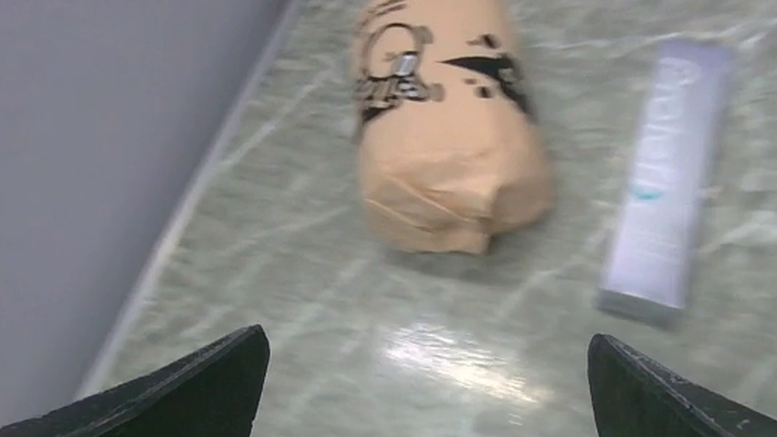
Horizontal move in the image needed to bring the tan kraft roll at (454, 170) to the grey bar at (646, 272): right.
For the tan kraft roll at (454, 170) versus the grey bar at (646, 272) in the camera frame, the vertical direction is up.
